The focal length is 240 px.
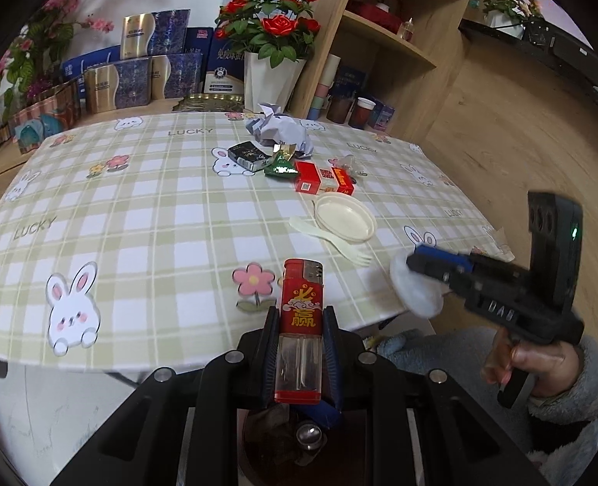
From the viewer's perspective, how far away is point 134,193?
0.261 metres

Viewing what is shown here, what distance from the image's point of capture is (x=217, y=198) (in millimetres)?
294

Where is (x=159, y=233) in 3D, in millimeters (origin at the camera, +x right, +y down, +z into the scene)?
(-155, -12, 233)

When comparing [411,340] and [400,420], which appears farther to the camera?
[411,340]

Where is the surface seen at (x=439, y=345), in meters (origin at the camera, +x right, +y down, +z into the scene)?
(0.282, 0.203, 0.383)

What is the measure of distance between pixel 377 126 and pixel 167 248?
89.9 cm

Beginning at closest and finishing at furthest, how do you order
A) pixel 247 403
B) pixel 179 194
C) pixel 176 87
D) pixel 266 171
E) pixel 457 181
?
1. pixel 247 403
2. pixel 179 194
3. pixel 266 171
4. pixel 176 87
5. pixel 457 181

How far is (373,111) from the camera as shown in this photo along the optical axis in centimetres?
82.0

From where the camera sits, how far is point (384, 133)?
850 millimetres

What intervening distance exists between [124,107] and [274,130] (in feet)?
1.925

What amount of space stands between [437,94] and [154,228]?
3.163 feet

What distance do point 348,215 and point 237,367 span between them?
30.2 cm

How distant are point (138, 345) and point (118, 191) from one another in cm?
21.8

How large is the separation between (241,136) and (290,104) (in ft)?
1.116

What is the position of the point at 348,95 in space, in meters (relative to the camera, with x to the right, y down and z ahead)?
(0.212, -0.639, 0.874)

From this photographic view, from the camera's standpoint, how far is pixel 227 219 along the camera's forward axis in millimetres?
274

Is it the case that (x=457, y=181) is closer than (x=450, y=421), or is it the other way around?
(x=450, y=421)

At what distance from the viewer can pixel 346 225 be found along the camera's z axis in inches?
12.80

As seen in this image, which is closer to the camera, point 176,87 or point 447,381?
point 447,381

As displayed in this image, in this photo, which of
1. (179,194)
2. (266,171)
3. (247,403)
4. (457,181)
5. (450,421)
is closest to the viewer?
(450,421)

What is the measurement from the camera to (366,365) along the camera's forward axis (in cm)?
7.1

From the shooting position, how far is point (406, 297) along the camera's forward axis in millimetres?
191

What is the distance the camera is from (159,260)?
21.1cm
